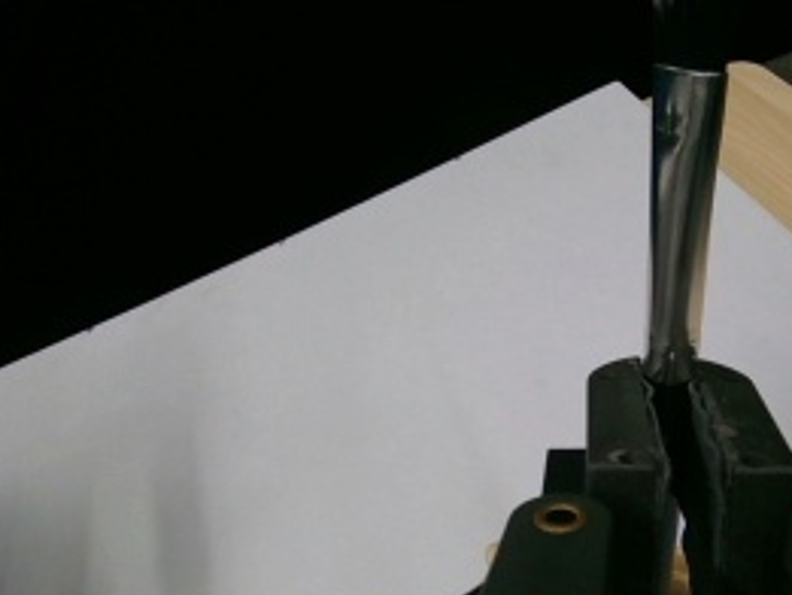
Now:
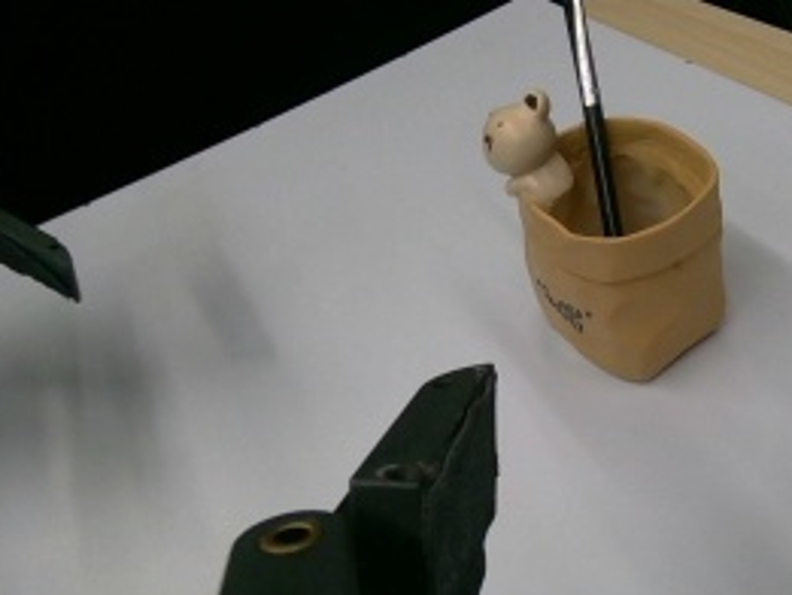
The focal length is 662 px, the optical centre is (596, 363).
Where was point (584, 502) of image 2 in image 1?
out of view
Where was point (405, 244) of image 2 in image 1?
[407, 494]
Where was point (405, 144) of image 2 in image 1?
[433, 308]
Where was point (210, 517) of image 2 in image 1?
out of view
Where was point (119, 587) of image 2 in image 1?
out of view
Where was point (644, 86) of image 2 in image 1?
[741, 276]
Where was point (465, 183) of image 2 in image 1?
[494, 401]
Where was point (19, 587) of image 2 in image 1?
out of view
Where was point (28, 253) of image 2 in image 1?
out of view
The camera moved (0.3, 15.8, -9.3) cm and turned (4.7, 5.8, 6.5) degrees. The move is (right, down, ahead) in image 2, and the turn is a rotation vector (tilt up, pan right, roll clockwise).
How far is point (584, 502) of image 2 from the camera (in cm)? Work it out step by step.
Match in image 1: out of view, so can't triangulate
Depth by eye ≈ 24.5 cm
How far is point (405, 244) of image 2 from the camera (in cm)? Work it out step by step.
Match in image 1: (407, 494)
Lens distortion: small
Corrected for the turn = (407, 494) rotated by (-4.7, -5.8, -6.5) degrees = (348, 583)
Parallax in y = 583 − 244 = 339 px
Pixels from centre = 583 − 363 = 220 px
Depth = (focal length × move down − pixels from centre × move ahead) / parallax = (662 × 15.8 − 220 × (-9.3)) / 339 = (10459.6 − (-2046)) / 339 = 12505.6 / 339 = 36.9 cm
